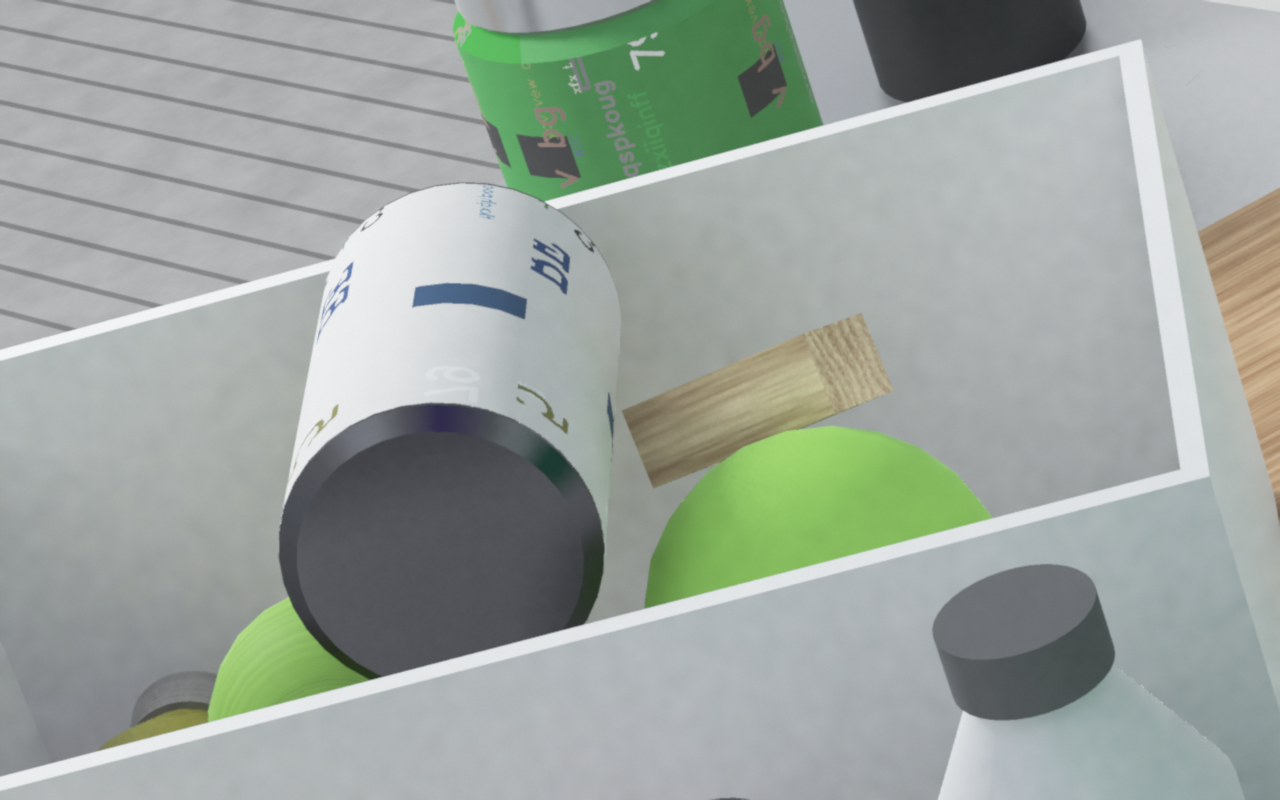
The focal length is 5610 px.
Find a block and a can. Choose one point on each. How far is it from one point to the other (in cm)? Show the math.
Block: at (757, 399), depth ≈ 117.5 cm
Can: at (454, 433), depth ≈ 111.7 cm
Offset across the image ≈ 6.2 cm
Depth offset = 117.5 - 111.7 = 5.8 cm
Distance = √(offset across the image² + depth offset²) = √(6.2² + 5.8²) = 8.5 cm
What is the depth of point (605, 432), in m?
1.16
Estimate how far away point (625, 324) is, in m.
1.27
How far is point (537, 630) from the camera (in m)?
1.14
